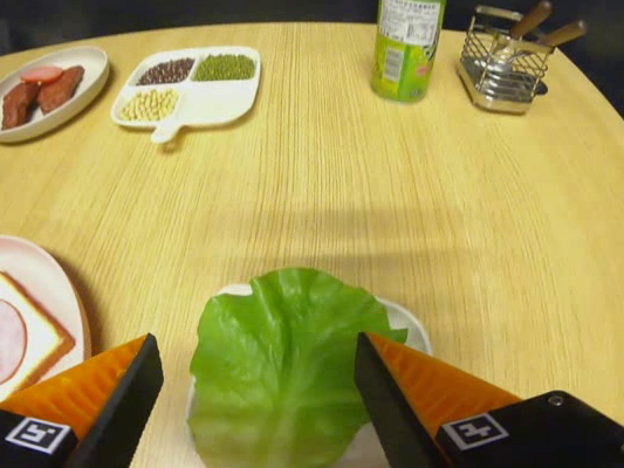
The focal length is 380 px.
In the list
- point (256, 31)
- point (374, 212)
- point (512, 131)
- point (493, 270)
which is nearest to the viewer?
point (493, 270)

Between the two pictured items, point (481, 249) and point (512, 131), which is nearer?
point (481, 249)

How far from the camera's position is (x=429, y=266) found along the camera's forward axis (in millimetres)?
271

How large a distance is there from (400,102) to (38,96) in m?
0.449

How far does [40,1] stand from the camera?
1.730 ft

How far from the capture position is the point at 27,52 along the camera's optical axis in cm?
50.4

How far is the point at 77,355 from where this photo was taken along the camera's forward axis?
0.208m

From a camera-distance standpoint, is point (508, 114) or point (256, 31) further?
point (256, 31)

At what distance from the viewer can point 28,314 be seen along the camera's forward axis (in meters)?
0.204

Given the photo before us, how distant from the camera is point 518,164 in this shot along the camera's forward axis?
1.070ft

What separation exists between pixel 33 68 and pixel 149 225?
1.226 feet

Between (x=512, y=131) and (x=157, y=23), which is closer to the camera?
(x=512, y=131)

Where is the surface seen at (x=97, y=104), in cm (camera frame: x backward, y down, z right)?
(-38.6, -17.5, -25.7)

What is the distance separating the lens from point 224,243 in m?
0.280

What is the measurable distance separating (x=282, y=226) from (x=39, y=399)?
0.225 m

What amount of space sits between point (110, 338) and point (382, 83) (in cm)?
35.8

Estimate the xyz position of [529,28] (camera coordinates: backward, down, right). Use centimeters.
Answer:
(-25.7, -19.8, 20.6)

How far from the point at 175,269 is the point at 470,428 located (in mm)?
237

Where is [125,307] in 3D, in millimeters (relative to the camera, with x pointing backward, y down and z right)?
(-247, 63, -129)

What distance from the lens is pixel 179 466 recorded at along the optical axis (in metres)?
0.185

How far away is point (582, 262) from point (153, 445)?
0.351 m

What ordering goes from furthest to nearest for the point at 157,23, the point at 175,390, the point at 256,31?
the point at 157,23, the point at 256,31, the point at 175,390

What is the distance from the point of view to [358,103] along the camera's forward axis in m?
0.375
